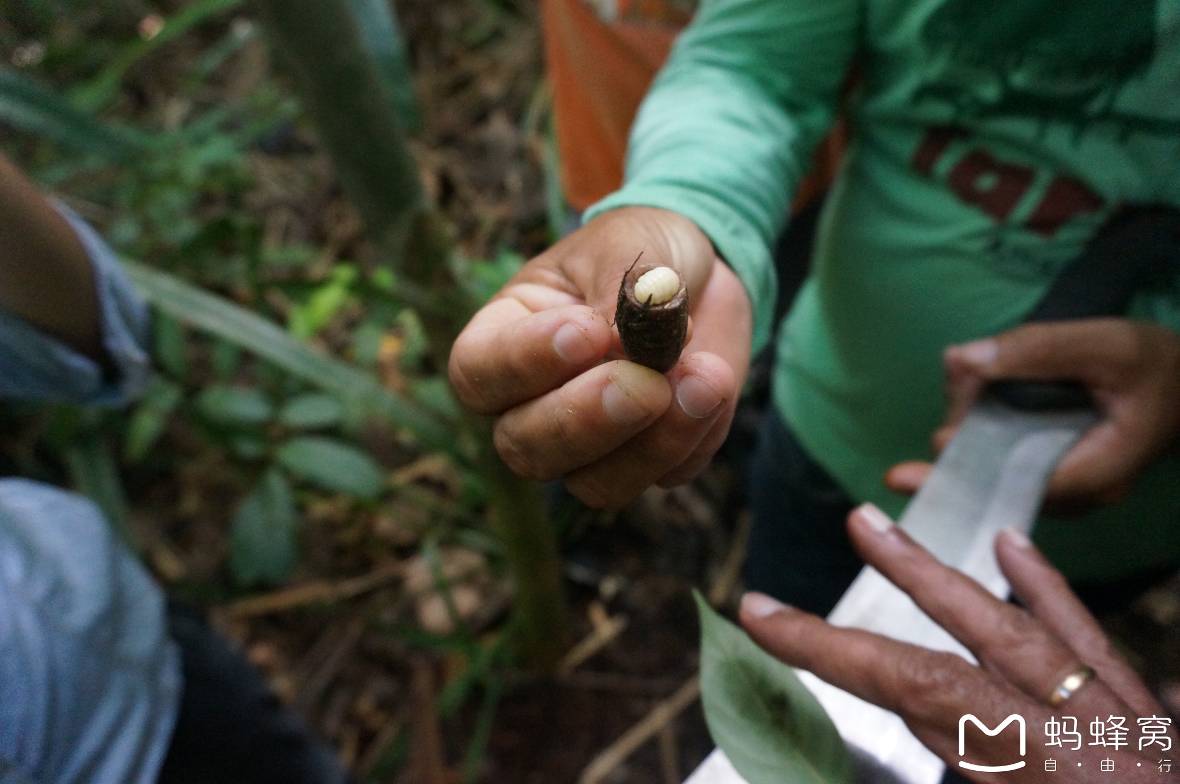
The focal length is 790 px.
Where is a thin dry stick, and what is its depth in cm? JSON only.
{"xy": [310, 594], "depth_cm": 74.4}
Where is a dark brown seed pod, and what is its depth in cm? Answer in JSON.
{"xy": [653, 316], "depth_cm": 28.9}
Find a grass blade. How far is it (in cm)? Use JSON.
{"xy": [287, 351], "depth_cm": 51.6}
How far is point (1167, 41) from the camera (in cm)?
35.7
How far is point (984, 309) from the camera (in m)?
0.445
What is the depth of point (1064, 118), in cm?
39.7
